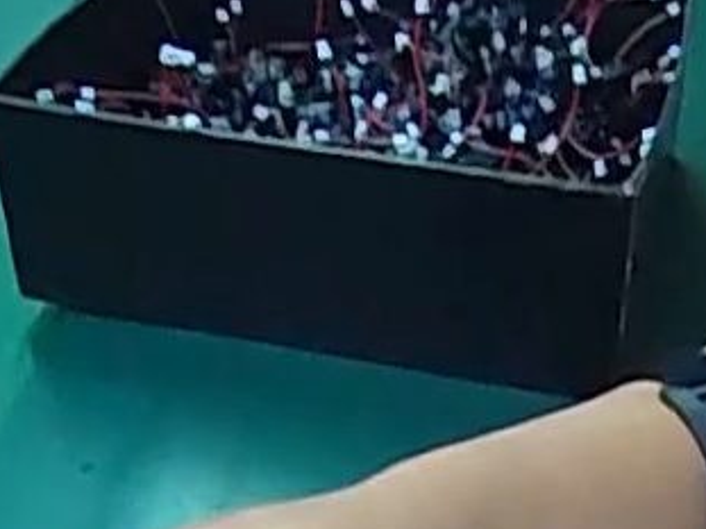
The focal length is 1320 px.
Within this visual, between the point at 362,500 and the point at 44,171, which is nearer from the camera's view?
the point at 362,500

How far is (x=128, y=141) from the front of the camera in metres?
0.462

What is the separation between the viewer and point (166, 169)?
0.465 m

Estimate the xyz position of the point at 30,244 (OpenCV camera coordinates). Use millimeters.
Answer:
(-122, -8, 502)

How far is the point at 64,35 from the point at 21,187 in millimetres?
94

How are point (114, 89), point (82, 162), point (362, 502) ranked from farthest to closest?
point (114, 89), point (82, 162), point (362, 502)

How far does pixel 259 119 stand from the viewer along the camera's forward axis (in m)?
0.512

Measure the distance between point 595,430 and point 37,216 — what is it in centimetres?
24.5

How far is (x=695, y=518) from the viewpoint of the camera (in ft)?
1.083

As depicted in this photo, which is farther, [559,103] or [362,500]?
[559,103]

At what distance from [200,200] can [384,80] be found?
139 millimetres

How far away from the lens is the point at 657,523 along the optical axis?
32.7 centimetres

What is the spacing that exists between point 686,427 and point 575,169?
0.158 meters

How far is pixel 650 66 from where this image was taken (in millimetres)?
540

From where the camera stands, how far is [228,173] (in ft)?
1.501

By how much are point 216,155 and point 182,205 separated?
32mm

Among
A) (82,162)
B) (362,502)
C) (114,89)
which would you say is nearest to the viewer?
(362,502)

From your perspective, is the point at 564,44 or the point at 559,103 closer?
the point at 559,103

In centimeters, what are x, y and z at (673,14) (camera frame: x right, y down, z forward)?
(13.2, -10.3, 54.6)

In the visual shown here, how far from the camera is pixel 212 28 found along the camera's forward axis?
23.42 inches

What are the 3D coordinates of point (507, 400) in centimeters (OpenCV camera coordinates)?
(5.5, 4.8, 46.6)

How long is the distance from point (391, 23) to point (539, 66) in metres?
0.071

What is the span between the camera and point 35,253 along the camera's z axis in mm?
503
